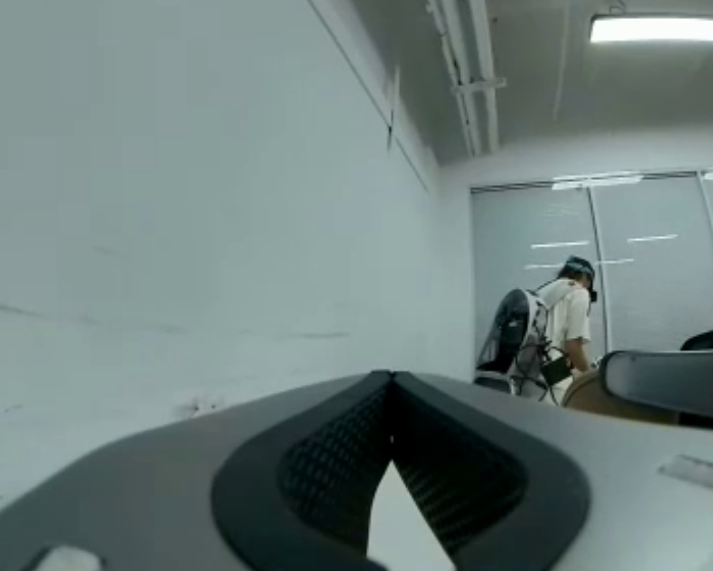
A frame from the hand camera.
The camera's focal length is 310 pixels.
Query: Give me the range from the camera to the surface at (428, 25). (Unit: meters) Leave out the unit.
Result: 1.85
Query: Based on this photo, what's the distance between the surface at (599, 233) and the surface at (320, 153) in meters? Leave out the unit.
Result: 2.43
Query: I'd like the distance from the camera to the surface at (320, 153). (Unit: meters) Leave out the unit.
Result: 0.93
